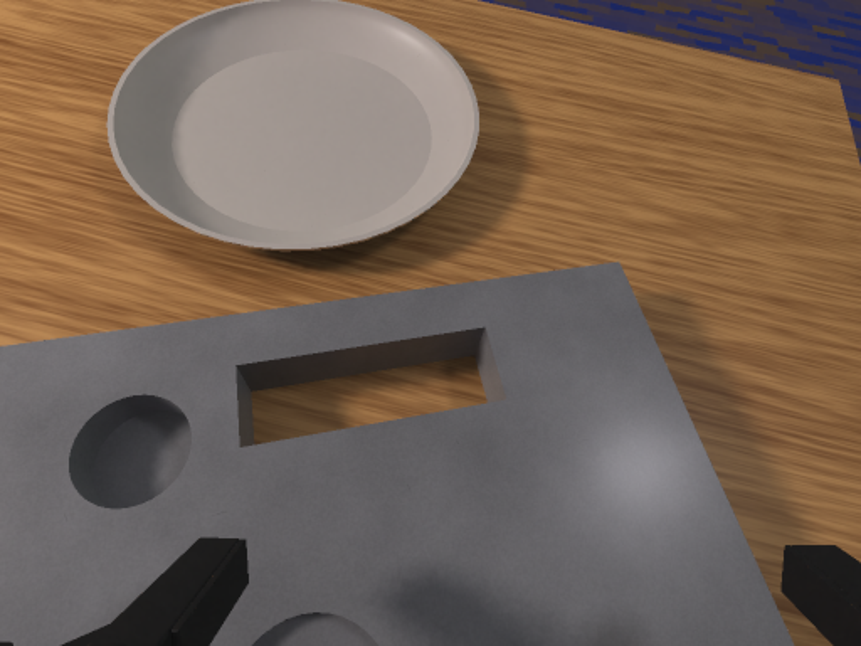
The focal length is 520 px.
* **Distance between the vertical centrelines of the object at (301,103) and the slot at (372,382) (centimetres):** 13.4
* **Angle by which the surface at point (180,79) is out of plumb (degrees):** 58
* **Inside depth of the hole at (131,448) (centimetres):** 1.4
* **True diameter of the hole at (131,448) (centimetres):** 3.2
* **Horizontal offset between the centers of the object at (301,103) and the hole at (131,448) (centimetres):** 15.4
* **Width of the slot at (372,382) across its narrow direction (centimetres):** 2.6
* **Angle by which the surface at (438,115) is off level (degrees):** 30
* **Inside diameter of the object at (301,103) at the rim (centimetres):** 15.0
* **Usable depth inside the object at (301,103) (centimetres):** 1.5
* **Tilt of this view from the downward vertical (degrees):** 29
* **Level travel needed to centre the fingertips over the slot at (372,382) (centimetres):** 6.1
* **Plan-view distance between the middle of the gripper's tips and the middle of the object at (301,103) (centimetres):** 19.4
